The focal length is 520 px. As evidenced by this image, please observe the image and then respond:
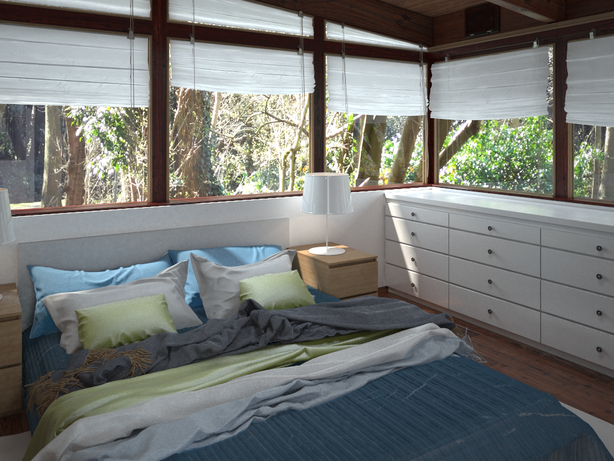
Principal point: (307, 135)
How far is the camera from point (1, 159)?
324 centimetres

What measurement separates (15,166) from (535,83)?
3.76m

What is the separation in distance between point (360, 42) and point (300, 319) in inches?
107

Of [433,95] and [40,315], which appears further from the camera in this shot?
[433,95]

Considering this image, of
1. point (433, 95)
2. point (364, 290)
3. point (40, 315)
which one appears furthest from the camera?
point (433, 95)

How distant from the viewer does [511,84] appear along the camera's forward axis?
4284 mm

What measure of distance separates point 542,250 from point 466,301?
79cm

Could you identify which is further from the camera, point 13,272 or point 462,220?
point 462,220

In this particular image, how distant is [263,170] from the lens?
420 centimetres

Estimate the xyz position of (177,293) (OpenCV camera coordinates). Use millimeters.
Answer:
(-761, 927, 3067)

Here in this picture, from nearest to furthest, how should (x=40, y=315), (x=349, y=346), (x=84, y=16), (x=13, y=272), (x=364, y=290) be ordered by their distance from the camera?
(x=349, y=346) < (x=40, y=315) < (x=13, y=272) < (x=84, y=16) < (x=364, y=290)

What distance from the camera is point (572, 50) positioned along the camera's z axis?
385cm

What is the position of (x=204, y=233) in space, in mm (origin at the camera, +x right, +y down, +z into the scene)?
(-736, 699, 3746)

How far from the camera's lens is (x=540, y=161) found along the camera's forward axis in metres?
4.12

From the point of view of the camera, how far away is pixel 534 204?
3.90 meters

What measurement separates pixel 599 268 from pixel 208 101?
2.80 m

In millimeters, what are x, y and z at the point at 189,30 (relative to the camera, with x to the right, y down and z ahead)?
(-867, -777, 3868)

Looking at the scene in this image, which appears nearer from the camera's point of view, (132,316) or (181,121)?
(132,316)

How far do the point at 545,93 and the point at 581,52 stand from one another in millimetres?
384

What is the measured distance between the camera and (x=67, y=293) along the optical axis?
2.91 m

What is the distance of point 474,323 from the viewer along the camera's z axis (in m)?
3.86

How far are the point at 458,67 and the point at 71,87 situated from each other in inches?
127

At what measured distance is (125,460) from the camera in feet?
5.30
